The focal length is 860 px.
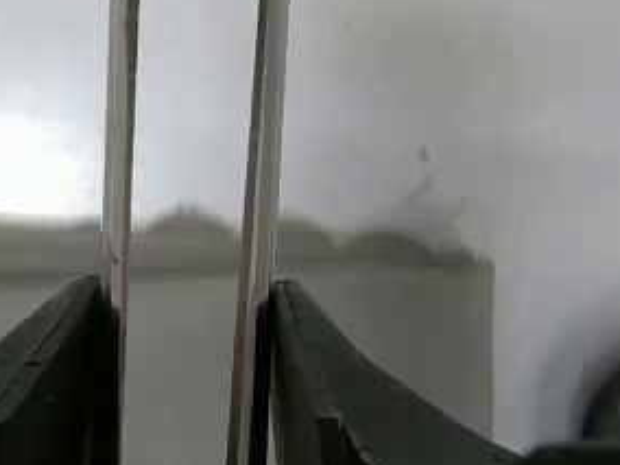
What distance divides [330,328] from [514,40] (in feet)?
0.650

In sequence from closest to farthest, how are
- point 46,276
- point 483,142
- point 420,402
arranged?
point 420,402 → point 46,276 → point 483,142

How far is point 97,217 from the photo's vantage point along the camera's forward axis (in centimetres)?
27.6

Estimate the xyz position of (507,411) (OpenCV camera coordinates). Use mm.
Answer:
(66, 60, 302)

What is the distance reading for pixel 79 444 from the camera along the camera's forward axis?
125 mm

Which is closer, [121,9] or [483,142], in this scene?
[121,9]

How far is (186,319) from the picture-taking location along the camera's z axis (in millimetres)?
278

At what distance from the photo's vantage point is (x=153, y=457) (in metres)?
0.282

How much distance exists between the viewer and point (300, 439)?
97 millimetres

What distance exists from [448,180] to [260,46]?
7.7 centimetres

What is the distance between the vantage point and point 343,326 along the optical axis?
0.286 meters

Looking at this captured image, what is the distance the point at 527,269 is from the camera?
298 mm

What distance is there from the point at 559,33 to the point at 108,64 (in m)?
0.150

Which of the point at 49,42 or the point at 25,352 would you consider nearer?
the point at 25,352

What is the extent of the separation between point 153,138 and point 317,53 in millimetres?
61

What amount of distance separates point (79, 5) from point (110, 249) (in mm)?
80

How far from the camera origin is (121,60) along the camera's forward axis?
0.273m

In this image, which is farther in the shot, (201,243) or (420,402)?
(201,243)

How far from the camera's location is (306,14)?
0.920ft

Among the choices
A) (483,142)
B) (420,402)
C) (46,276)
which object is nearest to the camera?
(420,402)

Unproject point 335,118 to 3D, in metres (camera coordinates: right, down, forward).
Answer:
(0.008, -0.038, 0.285)

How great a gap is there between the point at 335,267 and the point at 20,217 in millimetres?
104

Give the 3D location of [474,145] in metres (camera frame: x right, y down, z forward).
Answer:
(0.054, -0.029, 0.292)
